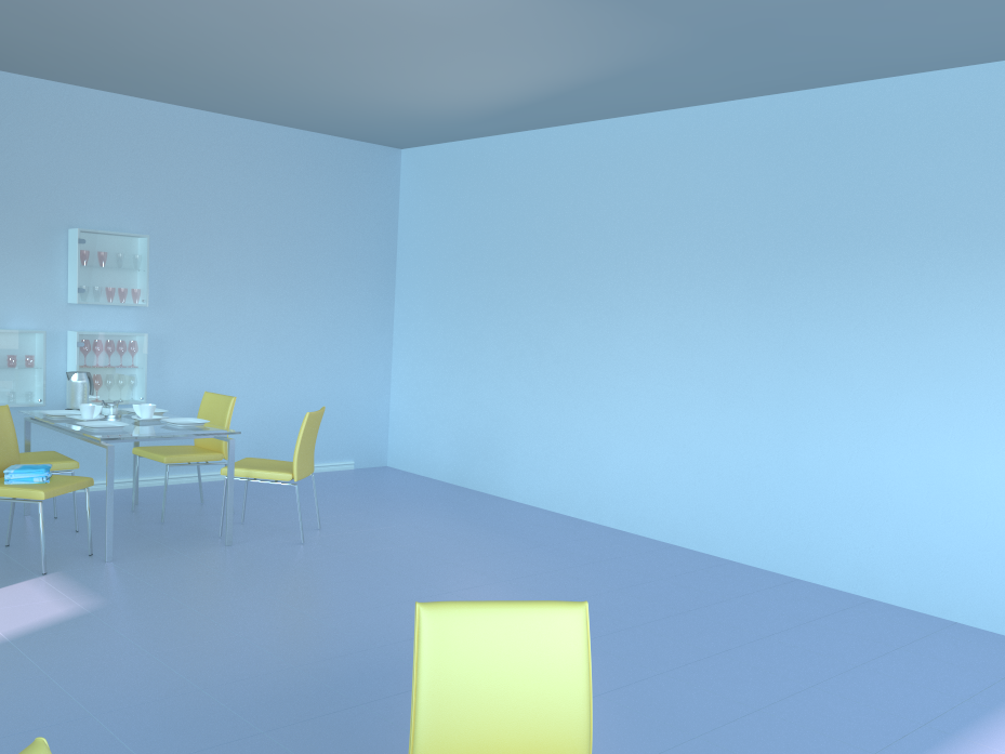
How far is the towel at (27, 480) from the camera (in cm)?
446.1
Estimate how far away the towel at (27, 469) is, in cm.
446.1
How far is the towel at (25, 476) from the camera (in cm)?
446.1
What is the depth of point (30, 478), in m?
4.453
